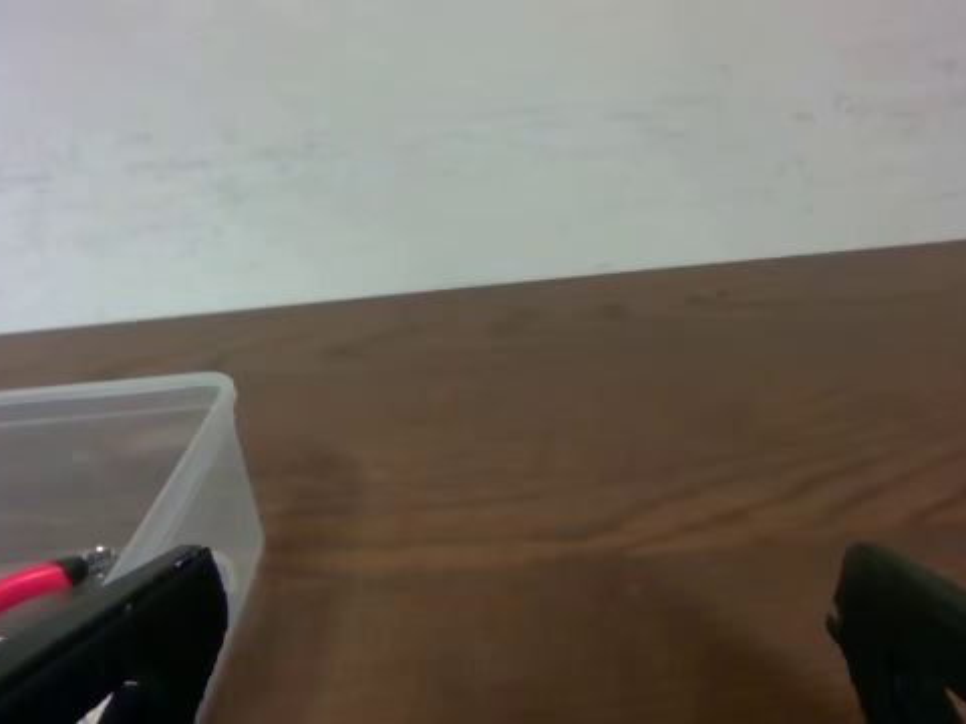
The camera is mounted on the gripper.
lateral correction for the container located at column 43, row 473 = Left.
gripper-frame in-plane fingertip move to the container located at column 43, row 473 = 24.2 centimetres left, 11.8 centimetres down.
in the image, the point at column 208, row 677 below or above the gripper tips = Below.
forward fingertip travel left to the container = 20.1 centimetres.
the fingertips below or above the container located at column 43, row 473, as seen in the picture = Below.
